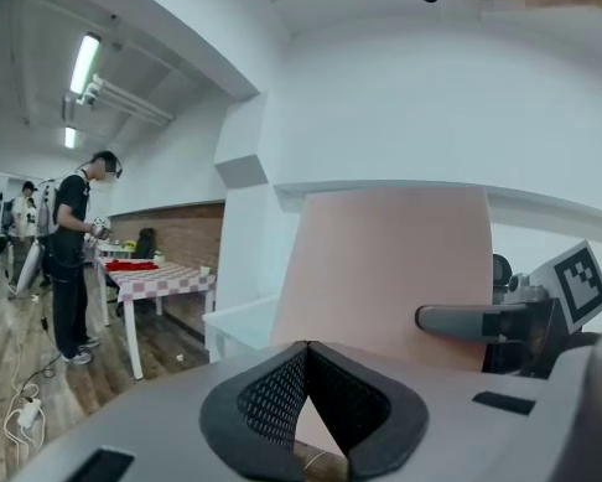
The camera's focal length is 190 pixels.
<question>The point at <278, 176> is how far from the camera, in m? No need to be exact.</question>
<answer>1.20</answer>
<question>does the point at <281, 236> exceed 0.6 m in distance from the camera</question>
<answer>yes</answer>
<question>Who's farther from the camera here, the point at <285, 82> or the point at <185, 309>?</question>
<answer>point at <185, 309></answer>
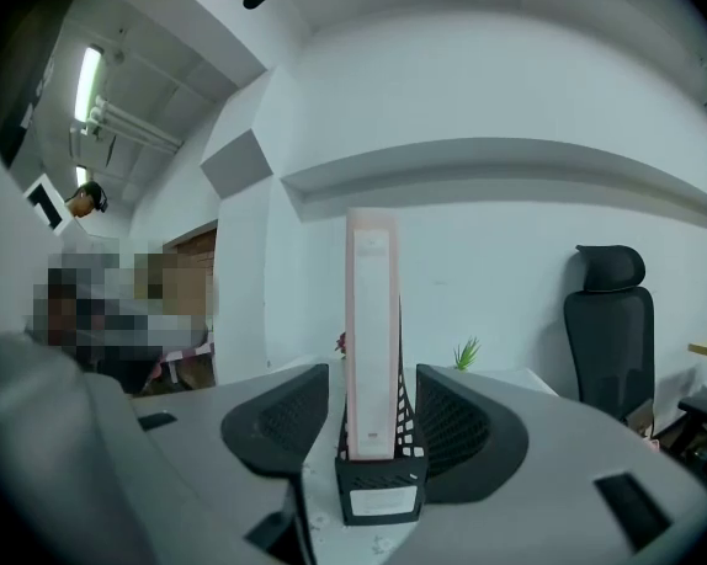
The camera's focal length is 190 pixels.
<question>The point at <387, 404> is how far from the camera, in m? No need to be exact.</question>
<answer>0.12</answer>
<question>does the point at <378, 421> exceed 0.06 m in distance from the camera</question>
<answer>yes</answer>
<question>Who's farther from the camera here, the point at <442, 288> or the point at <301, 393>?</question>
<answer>point at <442, 288></answer>
